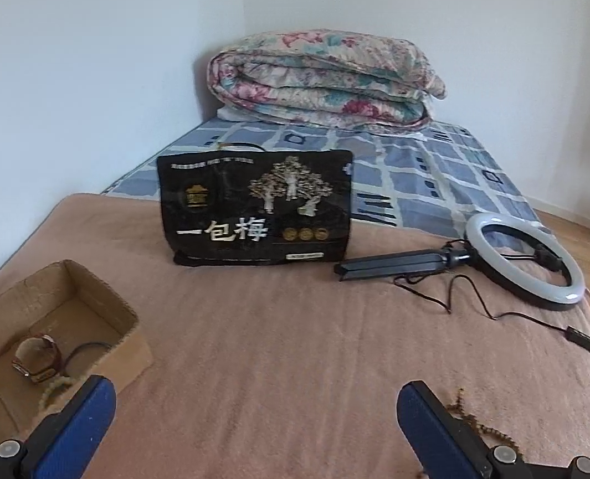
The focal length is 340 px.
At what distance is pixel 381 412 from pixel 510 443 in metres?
0.14

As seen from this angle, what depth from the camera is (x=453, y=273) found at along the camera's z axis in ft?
1.50

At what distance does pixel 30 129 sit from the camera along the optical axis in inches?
17.39

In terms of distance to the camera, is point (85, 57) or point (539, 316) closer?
point (539, 316)

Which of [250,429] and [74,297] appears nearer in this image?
[250,429]

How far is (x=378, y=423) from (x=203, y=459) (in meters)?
0.16

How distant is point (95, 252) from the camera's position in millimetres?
449

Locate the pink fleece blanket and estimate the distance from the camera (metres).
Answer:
[250, 392], 0.289 metres

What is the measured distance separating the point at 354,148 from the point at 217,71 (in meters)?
0.50

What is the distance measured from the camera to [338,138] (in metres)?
0.98

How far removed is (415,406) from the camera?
0.303ft

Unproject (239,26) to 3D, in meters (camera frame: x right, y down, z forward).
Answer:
(-0.209, -0.936, 1.264)

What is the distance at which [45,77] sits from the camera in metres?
0.45

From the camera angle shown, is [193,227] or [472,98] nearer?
[193,227]

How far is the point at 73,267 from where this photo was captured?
1.087ft

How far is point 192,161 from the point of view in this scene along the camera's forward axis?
0.38m

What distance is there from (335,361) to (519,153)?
5.252 feet

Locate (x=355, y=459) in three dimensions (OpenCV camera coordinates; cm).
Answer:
(5.7, 18.1, 23.9)
